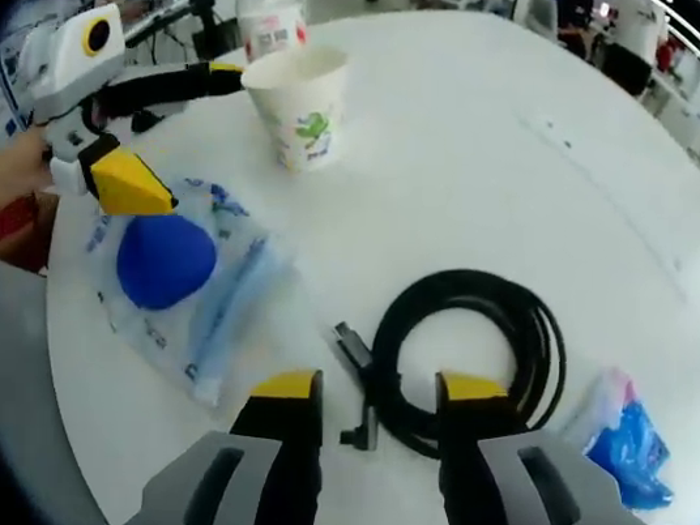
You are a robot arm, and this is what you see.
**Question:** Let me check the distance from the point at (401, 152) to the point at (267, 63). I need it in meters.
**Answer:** My estimate is 0.127 m.

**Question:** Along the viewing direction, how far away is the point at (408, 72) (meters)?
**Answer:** The depth is 0.274 m.

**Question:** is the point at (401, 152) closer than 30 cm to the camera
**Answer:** Yes.

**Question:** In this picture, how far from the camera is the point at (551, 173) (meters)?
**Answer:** Somewhere near 0.192 m.

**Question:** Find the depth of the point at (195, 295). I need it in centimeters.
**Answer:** Maybe 15.2 cm.

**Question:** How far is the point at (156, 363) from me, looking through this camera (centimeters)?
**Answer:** Close to 12.7 cm.

